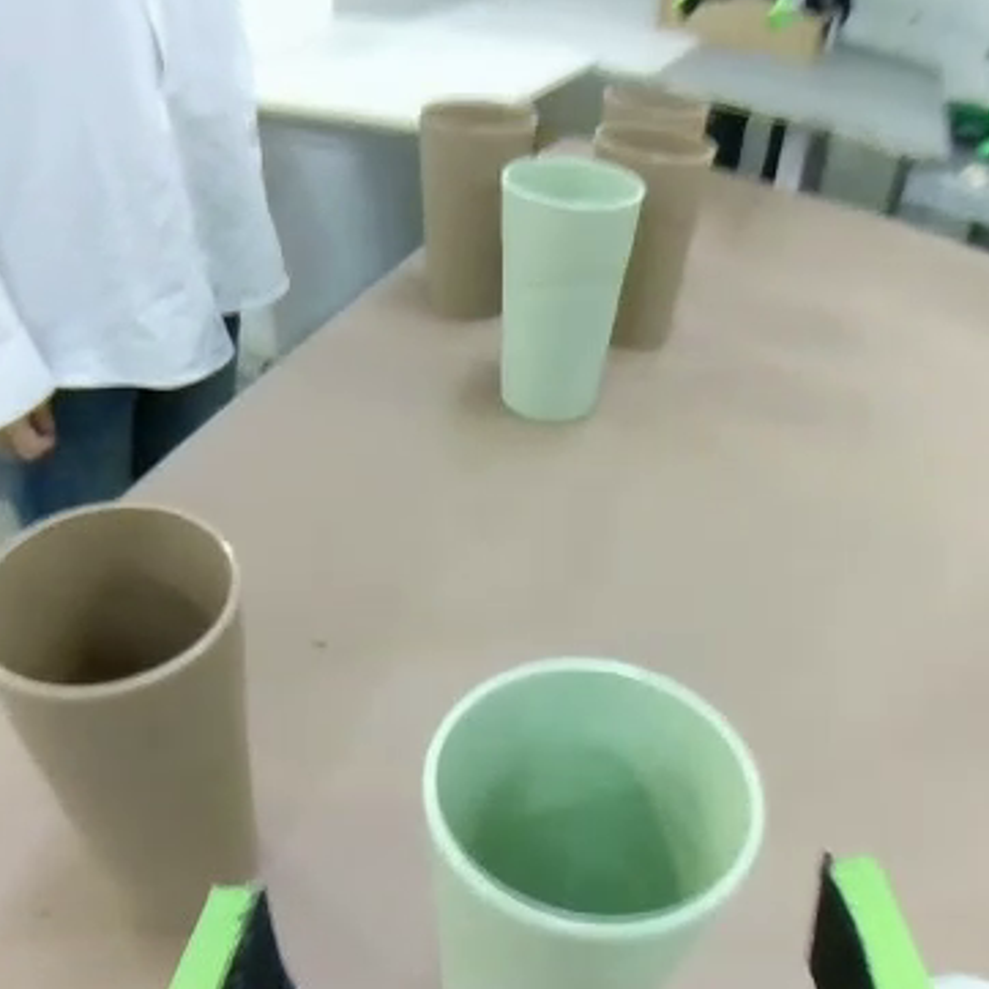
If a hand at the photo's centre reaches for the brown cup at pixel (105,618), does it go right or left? left
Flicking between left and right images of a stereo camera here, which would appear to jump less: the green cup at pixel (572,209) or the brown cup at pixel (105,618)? the green cup
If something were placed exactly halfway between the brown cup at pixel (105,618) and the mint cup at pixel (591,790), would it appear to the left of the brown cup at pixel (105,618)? no
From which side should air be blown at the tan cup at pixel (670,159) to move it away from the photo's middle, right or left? left
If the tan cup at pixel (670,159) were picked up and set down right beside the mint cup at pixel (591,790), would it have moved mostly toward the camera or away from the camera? toward the camera
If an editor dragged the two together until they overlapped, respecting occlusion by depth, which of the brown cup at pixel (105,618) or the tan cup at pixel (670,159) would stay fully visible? the brown cup
